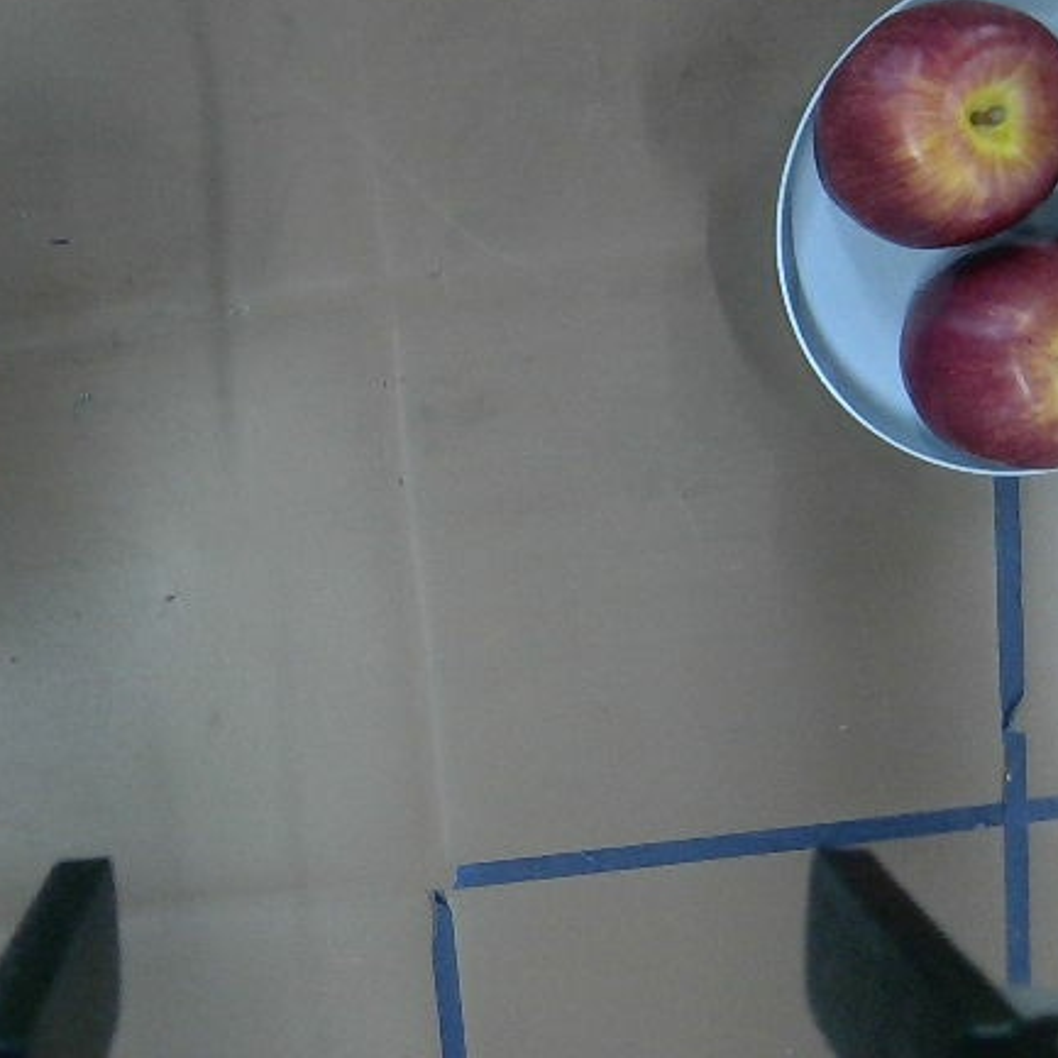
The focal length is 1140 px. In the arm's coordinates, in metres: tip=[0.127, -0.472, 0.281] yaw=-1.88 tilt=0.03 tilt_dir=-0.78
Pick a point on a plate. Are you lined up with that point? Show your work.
Plate: at (846, 282)
Where the gripper would land: (398, 571)
Gap right in the image ≈ 0.168 m
Gap up in the image ≈ 0.106 m
Image right, in the arm's axes = (cos(yaw), sin(yaw)) = (cos(-1.88), sin(-1.88)) = (-0.304, -0.953)
Image up, in the arm's axes = (-sin(yaw), cos(yaw)) = (0.953, -0.304)
Move = gap right × image right + gap up × image up = 0.168 × (-0.304, -0.953) + 0.106 × (0.953, -0.304) = (0.050, -0.192) m
Goal = tip + move = (0.127, -0.472) + (0.050, -0.192) = (0.177, -0.664) m
Length of the move = √(0.050² + (-0.192)²) = 0.198 m
Lined up (within 0.02 m)? 0.198 ≥ 0.02, so no
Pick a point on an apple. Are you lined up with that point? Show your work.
Apple: at (949, 116)
Where the gripper would land: (398, 571)
Gap right in the image ≈ 0.172 m
Gap up in the image ≈ 0.151 m
Image right, in the arm's axes = (cos(yaw), sin(yaw)) = (cos(-1.88), sin(-1.88)) = (-0.304, -0.953)
Image up, in the arm's axes = (-sin(yaw), cos(yaw)) = (0.953, -0.304)
Move = gap right × image right + gap up × image up = 0.172 × (-0.304, -0.953) + 0.151 × (0.953, -0.304) = (0.092, -0.210) m
Goal = tip + move = (0.127, -0.472) + (0.092, -0.210) = (0.219, -0.682) m
Length of the move = √(0.092² + (-0.210)²) = 0.229 m
Lined up (within 0.02 m)? 0.229 ≥ 0.02, so no
